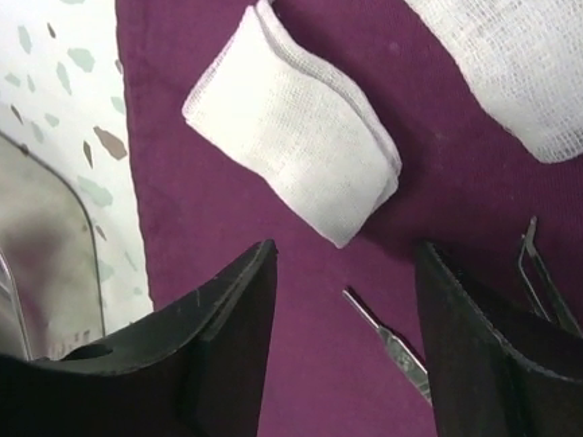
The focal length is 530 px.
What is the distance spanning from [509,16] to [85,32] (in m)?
0.165

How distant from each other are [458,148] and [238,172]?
79mm

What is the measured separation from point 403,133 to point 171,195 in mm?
106

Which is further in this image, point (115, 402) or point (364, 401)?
point (364, 401)

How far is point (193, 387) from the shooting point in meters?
0.077

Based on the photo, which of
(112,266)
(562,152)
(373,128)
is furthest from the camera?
(112,266)

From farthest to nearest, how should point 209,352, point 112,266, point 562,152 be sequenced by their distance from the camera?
point 112,266
point 562,152
point 209,352

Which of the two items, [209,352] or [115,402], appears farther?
[209,352]

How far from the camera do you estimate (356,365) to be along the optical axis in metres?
0.186

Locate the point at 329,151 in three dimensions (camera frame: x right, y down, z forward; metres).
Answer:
(0.011, -0.019, 0.149)

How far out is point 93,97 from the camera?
223mm

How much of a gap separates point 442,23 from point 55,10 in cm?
16.6

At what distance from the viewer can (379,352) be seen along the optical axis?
176 millimetres

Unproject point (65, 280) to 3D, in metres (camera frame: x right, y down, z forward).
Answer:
(-0.111, 0.030, 0.275)

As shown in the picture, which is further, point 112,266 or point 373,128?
point 112,266

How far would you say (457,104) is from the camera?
0.393 ft

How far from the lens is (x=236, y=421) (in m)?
0.105

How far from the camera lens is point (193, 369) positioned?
78mm

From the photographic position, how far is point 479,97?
111 mm

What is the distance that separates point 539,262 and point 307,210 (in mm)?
68

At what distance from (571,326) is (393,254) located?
0.166ft

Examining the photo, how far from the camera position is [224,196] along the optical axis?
0.189 meters

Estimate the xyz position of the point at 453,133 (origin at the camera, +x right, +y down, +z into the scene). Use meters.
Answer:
(0.039, -0.021, 0.124)
